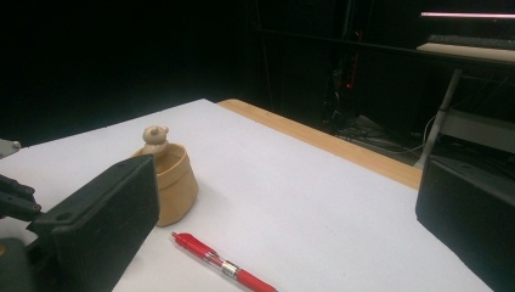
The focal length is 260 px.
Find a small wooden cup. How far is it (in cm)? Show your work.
Location: (173, 185)
Opposite edges: (150, 126), (182, 217)
Span in pixels = √((182 − 150)² + (217 − 126)²) = 96 px
Real span ≈ 11.7 cm
Depth = focal length × real span / span in pixels = 260 × 11.7 / 96 = 31.7 cm
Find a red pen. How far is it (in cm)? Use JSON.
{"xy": [222, 265], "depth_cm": 26.3}
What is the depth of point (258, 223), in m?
0.327
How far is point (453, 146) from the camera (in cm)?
175.1
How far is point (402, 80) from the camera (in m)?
1.672
